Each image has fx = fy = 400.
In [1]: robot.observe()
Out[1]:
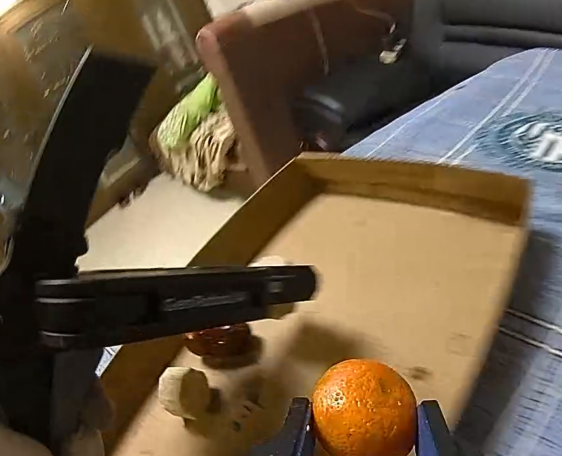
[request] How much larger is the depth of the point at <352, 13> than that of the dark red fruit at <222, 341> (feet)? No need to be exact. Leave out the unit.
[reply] 4
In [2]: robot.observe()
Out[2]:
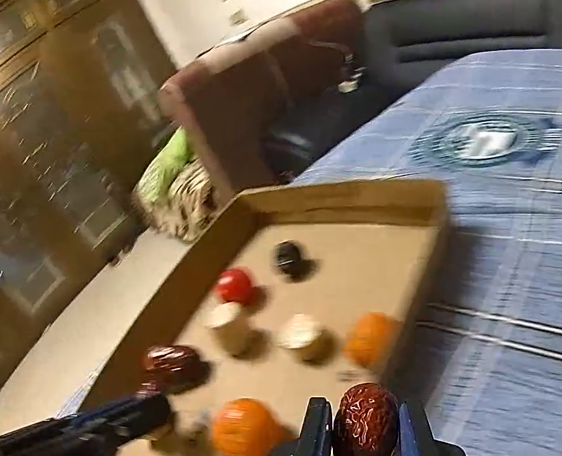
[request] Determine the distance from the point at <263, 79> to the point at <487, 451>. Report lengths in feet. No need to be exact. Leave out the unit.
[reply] 5
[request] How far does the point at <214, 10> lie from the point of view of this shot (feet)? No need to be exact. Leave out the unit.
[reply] 9
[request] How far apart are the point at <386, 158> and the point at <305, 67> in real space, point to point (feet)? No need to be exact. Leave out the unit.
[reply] 4
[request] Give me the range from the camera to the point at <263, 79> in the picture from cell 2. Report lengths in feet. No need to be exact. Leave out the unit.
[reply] 5
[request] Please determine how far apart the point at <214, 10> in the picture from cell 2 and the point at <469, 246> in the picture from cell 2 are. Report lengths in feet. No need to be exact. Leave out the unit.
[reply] 10
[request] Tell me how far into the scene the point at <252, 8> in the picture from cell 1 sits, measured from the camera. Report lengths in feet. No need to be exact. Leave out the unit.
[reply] 4
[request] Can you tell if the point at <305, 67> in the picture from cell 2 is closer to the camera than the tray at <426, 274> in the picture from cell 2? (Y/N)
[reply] N
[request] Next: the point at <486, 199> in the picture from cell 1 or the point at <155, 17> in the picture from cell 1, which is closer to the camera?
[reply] point at <486, 199> in the picture from cell 1
